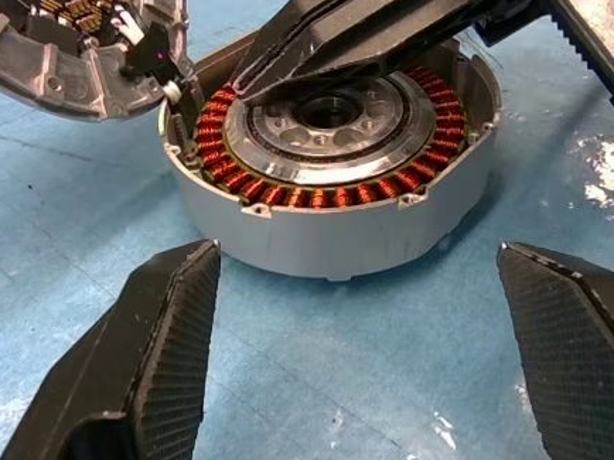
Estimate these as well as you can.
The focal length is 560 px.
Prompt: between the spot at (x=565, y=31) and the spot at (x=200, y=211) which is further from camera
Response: the spot at (x=200, y=211)

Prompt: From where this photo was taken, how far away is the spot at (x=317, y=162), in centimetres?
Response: approximately 14.4 cm

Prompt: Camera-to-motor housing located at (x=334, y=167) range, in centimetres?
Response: approximately 14.2 cm

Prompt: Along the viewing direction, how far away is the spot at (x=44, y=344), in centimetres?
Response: approximately 14.8 cm

